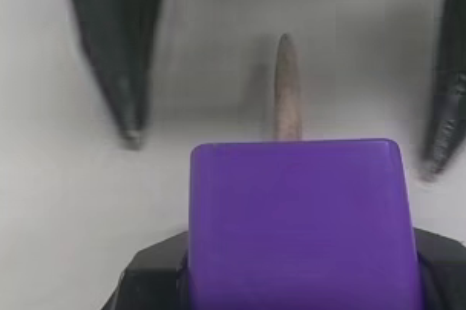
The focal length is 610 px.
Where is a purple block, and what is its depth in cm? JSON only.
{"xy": [308, 241], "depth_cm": 7.4}
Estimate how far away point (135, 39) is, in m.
0.098
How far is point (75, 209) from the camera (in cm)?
10.6
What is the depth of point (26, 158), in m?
0.111
